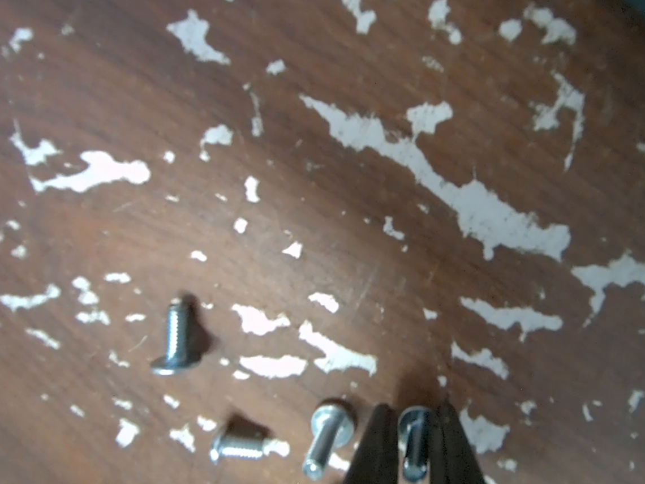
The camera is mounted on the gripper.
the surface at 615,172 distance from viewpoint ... 7 cm.
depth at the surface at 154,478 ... 14 cm.
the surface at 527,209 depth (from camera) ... 8 cm.
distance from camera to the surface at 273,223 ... 10 cm.
